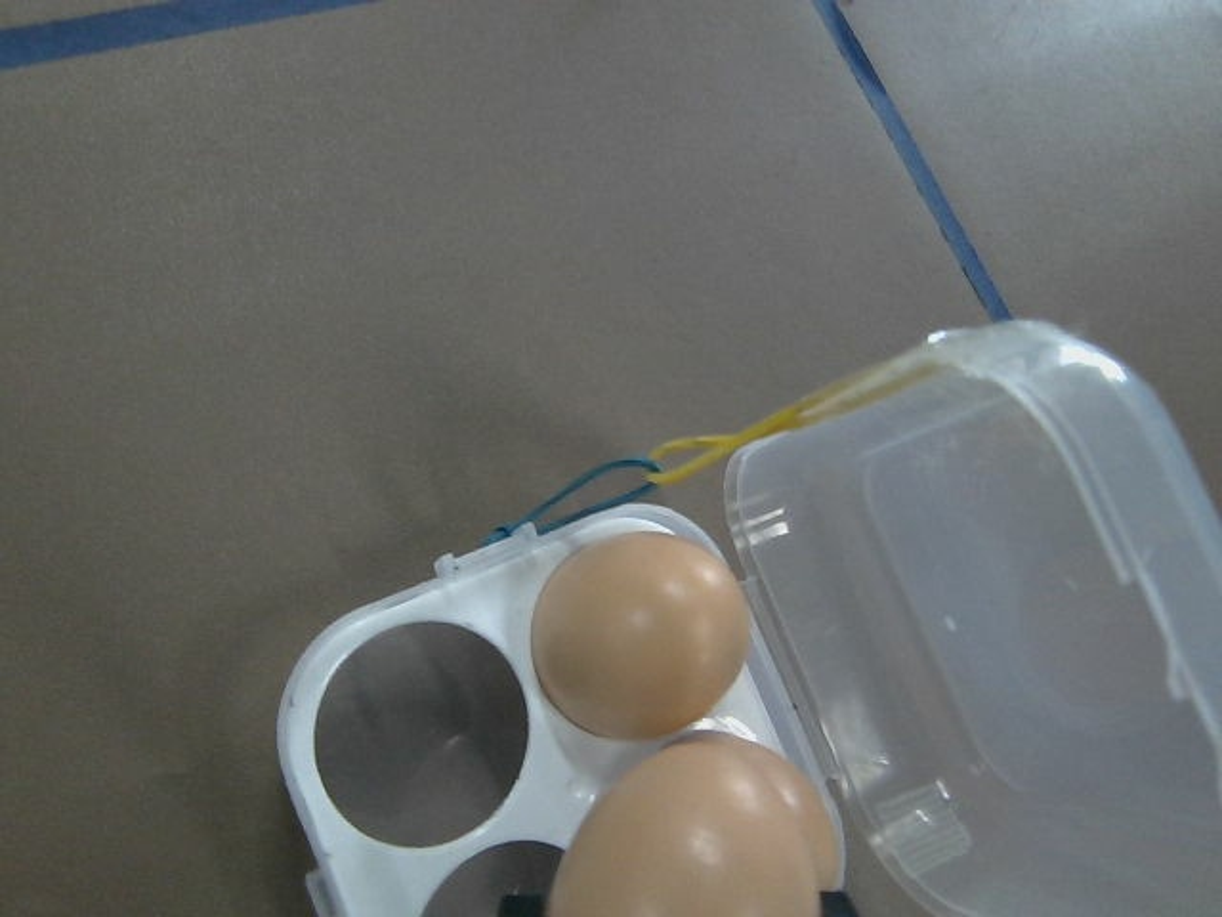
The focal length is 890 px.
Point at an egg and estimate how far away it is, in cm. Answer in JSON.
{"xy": [646, 682], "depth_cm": 17.9}
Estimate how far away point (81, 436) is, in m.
0.19
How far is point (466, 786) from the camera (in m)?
0.20
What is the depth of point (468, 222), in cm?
24.5
